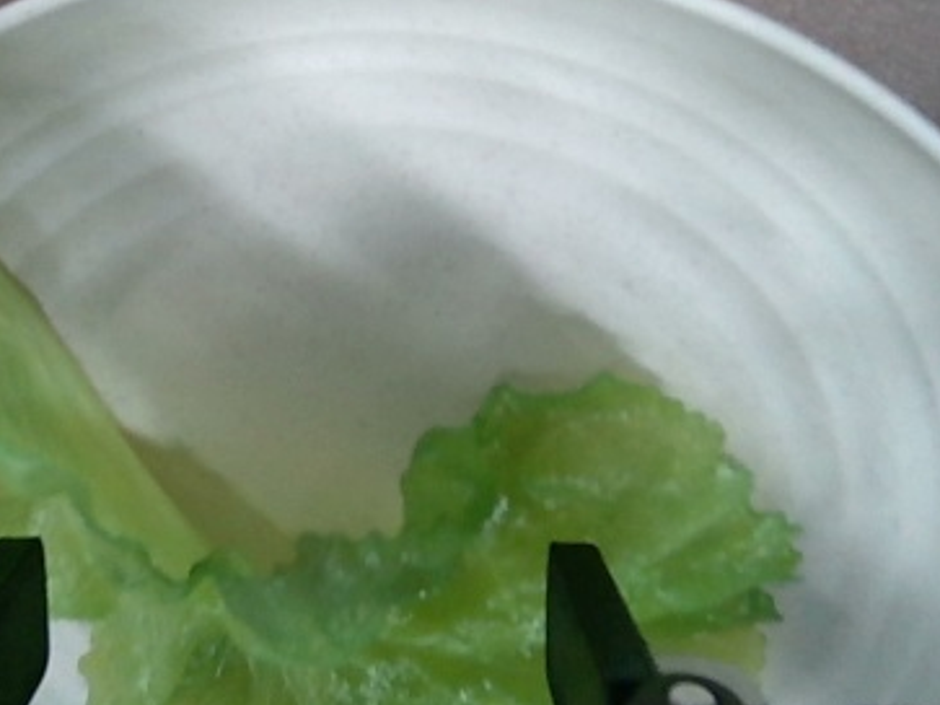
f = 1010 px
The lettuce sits 17.5 cm from the camera.
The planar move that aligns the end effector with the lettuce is 0.8 cm right and 1.8 cm down.
